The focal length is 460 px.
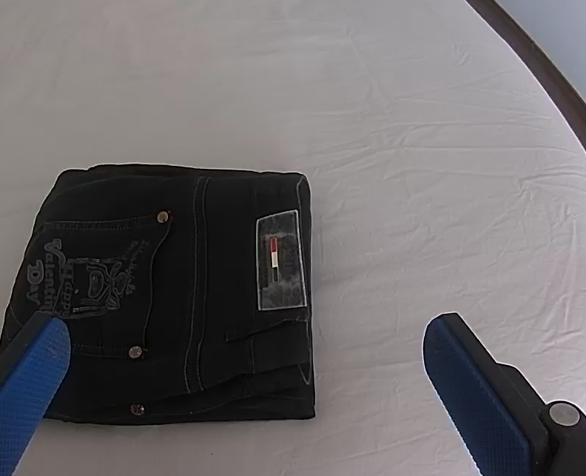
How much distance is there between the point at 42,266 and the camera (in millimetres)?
344

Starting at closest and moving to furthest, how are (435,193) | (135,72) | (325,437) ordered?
(325,437), (435,193), (135,72)

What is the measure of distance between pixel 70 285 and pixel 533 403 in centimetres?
33.8

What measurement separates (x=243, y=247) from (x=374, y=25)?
0.409 m

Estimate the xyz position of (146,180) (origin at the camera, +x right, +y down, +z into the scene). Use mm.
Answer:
(-129, -50, 389)

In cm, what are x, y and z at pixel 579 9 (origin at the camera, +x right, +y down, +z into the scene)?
(109.3, -80.4, 131.3)

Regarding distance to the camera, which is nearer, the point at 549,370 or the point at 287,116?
the point at 549,370

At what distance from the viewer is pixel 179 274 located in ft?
1.098

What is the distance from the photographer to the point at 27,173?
0.472 metres

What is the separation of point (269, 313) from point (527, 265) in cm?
21.0

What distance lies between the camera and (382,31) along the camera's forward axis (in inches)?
22.33

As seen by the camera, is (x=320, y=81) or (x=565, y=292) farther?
(x=320, y=81)

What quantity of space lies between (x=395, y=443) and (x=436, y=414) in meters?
0.034

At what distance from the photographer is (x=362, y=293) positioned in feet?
1.129

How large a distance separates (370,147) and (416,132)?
53mm

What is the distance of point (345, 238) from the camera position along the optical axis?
375 millimetres

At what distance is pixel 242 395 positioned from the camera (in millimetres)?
280

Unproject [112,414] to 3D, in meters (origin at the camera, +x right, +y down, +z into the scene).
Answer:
(-0.120, 0.123, 0.281)

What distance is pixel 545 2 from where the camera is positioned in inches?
59.00

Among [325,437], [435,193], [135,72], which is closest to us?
[325,437]

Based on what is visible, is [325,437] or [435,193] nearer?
[325,437]

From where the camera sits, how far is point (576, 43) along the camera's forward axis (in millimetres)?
1398

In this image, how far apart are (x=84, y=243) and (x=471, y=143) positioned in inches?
14.60
